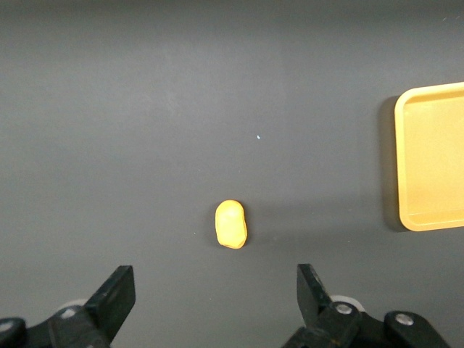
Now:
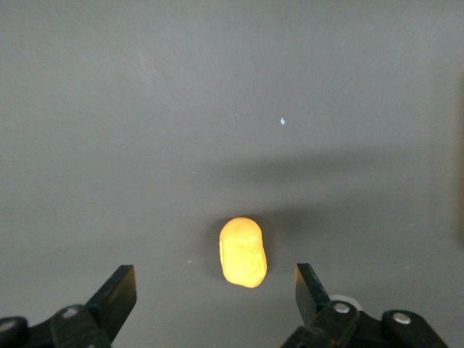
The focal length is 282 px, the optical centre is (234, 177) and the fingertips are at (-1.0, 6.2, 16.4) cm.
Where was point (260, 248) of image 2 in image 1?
[242, 219]
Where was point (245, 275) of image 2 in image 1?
[231, 237]
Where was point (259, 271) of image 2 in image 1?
[241, 235]
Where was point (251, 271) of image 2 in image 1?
[236, 235]
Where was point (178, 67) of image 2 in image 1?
[192, 101]
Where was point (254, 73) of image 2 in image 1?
[240, 106]
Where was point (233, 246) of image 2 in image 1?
[224, 218]
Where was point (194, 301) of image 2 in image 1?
[196, 261]
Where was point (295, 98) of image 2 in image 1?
[266, 122]
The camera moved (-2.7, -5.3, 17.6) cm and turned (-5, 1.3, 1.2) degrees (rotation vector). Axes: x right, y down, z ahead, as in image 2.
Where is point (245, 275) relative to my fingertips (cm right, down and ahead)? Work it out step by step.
Same point in image 1: (231, 237)
Lens distortion: small
With the camera's turn undone = (231, 237) rotated by (5, -1.3, -1.2) degrees = (226, 212)
Shift in y = 212 - 275 = -63 px
Pixels from centre = 212 - 177 = 35 px
Depth = (focal length × move down - pixels from centre × move ahead) / shift = (282 × (-5.3) - 35 × 17.6) / (-63) = (-1494.6 - 616) / (-63) = -2110.6 / (-63) = 33.5 cm
Right of the camera = (x - centre x) × depth / focal length = (245 - 234) × 33.5 / 282 = 1.3 cm
Down from the camera = (y - centre y) × depth / focal length = (275 - 177) × 33.5 / 282 = 11.6 cm
Offset = (right, down, depth) - fingertips = (1.3, 11.6, 33.5) - (-1.0, 6.2, 16.4) = (2.3, 5.4, 17.1) cm
Would the fingertips close on that exact spot? no
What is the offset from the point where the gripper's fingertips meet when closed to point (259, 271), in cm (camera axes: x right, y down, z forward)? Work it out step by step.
Same point in image 1: (241, 235)
Lens distortion: small
With the camera's turn undone = (241, 235) rotated by (5, -1.3, -1.2) degrees = (235, 210)
Shift in y = 210 - 271 = -61 px
Pixels from centre = 210 - 177 = 33 px
Depth = (focal length × move down - pixels from centre × move ahead) / shift = (282 × (-5.3) - 33 × 17.6) / (-61) = (-1494.6 - 580.8) / (-61) = -2075.4 / (-61) = 34.0 cm
Right of the camera = (x - centre x) × depth / focal length = (259 - 234) × 34.0 / 282 = 3.0 cm
Down from the camera = (y - centre y) × depth / focal length = (271 - 177) × 34.0 / 282 = 11.3 cm
Offset = (right, down, depth) - fingertips = (3.0, 11.3, 34.0) - (-1.0, 6.2, 16.4) = (4.0, 5.1, 17.6) cm
Would the fingertips close on that exact spot? no
